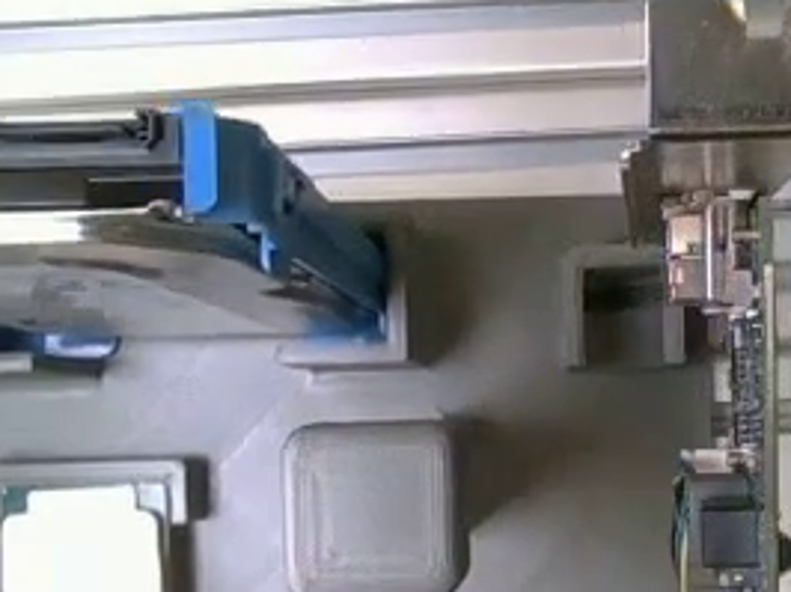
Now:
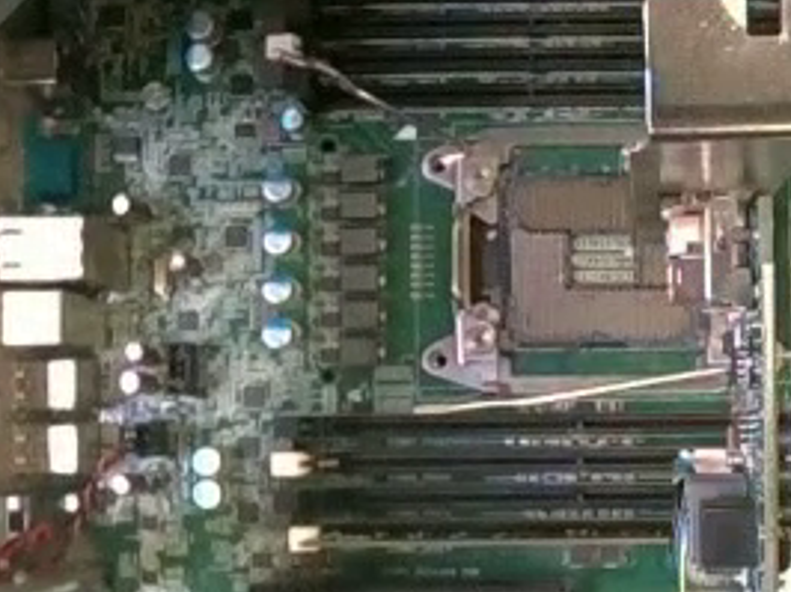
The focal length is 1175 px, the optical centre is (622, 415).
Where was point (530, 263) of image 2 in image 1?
out of view
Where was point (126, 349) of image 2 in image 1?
out of view
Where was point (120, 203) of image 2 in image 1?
out of view
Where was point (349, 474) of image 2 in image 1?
out of view
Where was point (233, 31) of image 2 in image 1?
out of view
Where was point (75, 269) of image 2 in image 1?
out of view
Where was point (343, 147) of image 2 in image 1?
out of view
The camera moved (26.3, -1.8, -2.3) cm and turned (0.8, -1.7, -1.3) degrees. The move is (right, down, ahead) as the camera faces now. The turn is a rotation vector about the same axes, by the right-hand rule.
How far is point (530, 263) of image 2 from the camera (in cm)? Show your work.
Match in image 1: out of view, so can't triangulate
Depth ≈ 33.2 cm
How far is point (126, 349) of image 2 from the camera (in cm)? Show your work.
Match in image 1: out of view, so can't triangulate
Depth ≈ 33.0 cm
